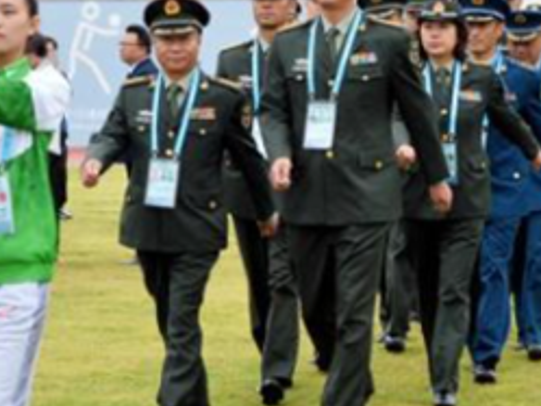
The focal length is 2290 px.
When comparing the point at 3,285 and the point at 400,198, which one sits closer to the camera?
the point at 3,285

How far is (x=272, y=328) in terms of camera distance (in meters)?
11.5

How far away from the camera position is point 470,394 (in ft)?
38.6

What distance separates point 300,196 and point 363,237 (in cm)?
34

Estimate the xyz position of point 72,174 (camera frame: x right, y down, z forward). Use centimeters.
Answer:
(-281, -40, 3267)

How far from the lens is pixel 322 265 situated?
1046 cm

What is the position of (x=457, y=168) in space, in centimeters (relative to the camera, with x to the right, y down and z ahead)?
(95, -18, 1155)

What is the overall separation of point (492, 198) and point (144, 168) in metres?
2.63

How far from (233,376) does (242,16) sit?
25881 mm

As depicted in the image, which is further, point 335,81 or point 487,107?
point 487,107

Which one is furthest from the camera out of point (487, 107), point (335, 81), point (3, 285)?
point (487, 107)

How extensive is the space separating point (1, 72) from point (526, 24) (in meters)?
5.73

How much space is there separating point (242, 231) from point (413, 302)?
8.09ft

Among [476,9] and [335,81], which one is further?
[476,9]

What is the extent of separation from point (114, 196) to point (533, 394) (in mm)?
16774

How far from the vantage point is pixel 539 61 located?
43.5 ft

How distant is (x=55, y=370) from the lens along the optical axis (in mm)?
12862

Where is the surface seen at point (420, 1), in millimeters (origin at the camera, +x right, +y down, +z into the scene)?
(853, -1151, 12980)

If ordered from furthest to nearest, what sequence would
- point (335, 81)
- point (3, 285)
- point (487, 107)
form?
1. point (487, 107)
2. point (335, 81)
3. point (3, 285)

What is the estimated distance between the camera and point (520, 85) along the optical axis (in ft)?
41.9

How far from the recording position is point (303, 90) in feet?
33.5

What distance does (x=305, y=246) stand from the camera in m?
10.4

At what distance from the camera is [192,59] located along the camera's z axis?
420 inches
